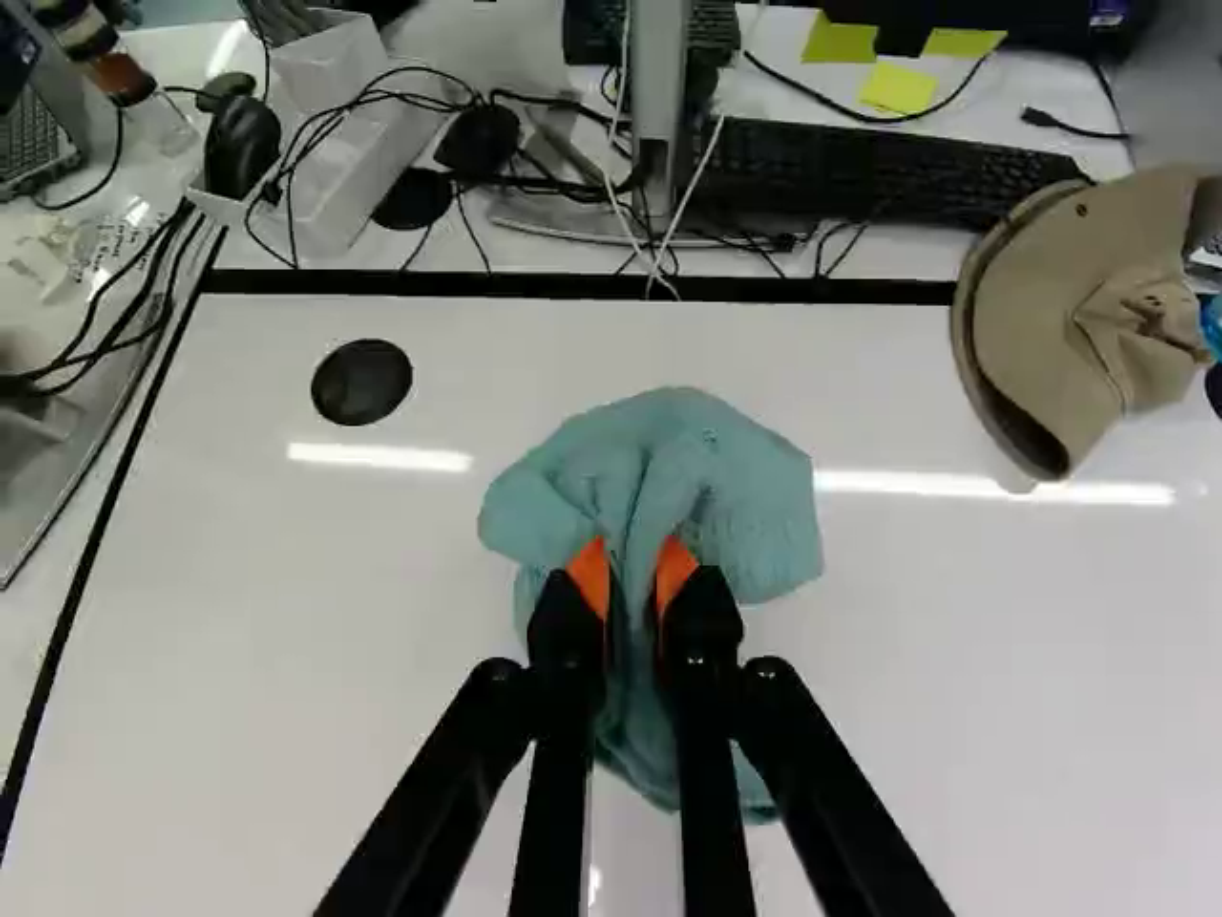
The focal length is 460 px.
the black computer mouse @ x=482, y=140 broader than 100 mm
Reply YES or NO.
NO

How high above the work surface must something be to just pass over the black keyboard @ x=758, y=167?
It reaches 36 mm.

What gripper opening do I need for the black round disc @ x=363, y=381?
Close to 88 mm.

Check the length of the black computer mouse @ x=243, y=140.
Maybe 92 mm.

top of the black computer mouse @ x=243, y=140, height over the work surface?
Its top is 82 mm up.

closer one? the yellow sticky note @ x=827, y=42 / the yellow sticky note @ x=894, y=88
That's the yellow sticky note @ x=827, y=42.

